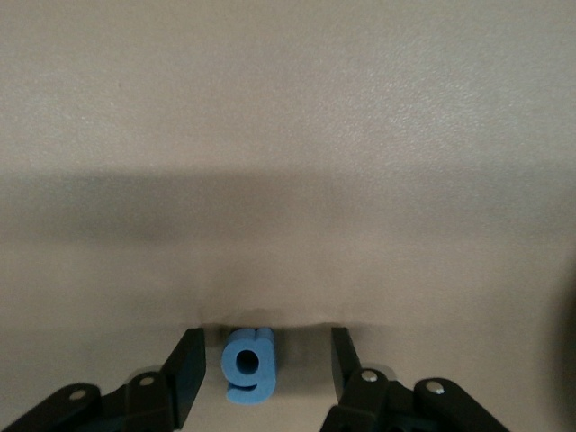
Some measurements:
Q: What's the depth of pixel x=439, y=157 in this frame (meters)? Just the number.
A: 0.146
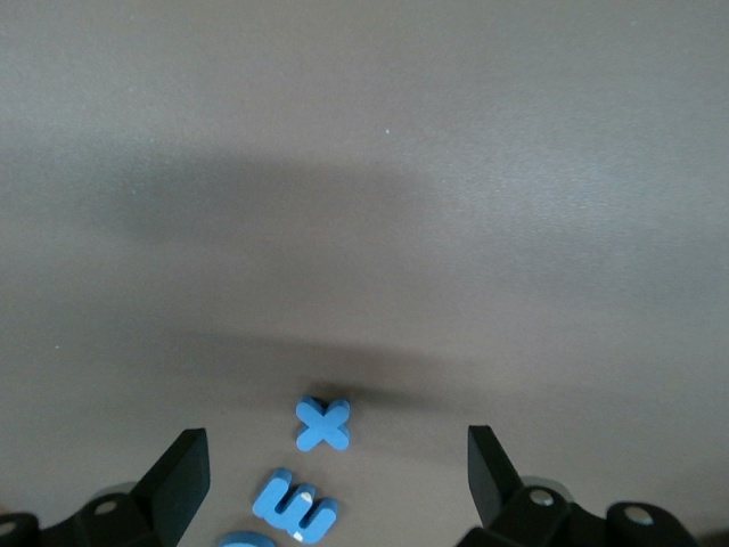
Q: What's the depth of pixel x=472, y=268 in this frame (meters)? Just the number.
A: 0.195
